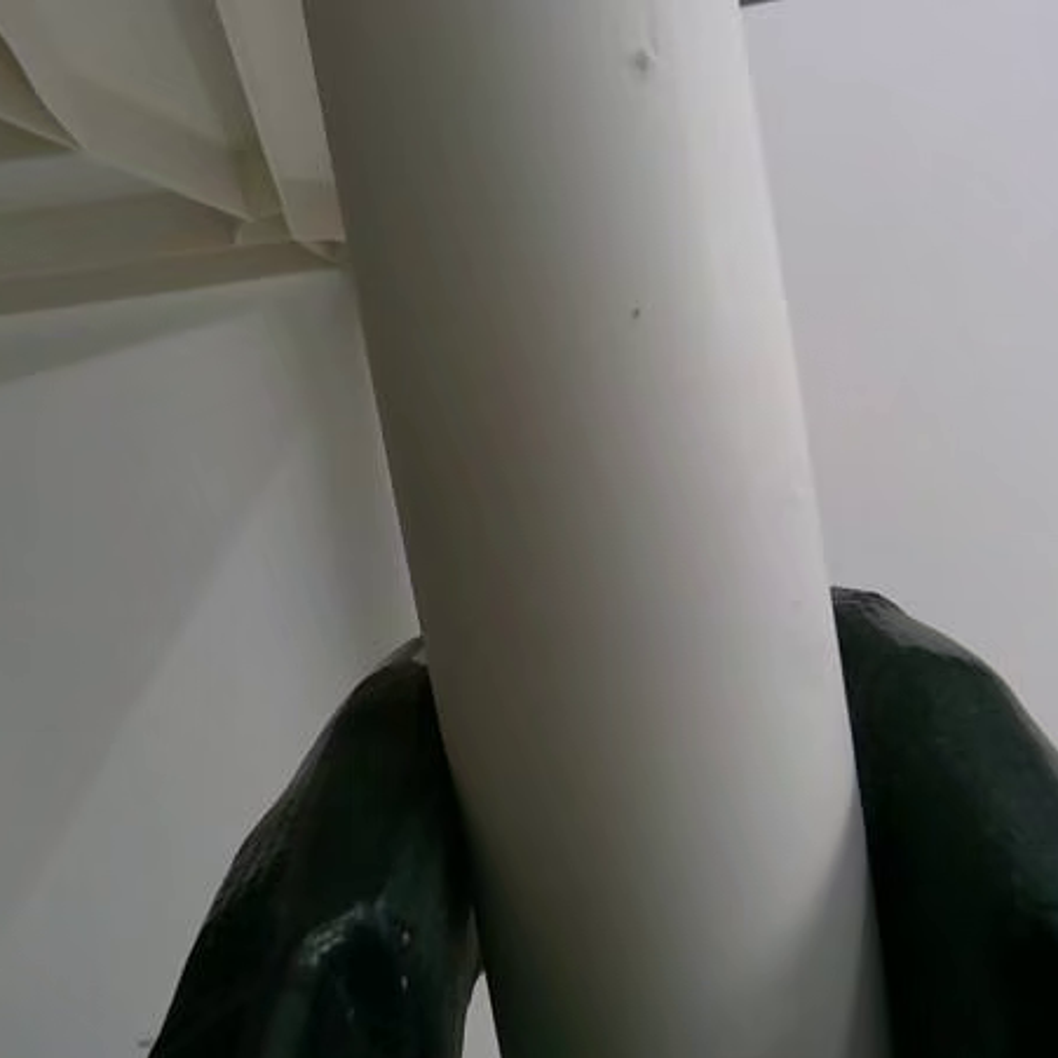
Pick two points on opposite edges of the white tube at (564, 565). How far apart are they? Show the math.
Physical size ≈ 2.9 cm
Opposite edges: (417, 592), (816, 521)
Apparent size = √((816 − 417)² + (592 − 521)²) = 405 px
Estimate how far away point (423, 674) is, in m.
0.074
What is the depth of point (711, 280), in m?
0.063
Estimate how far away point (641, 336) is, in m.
0.061
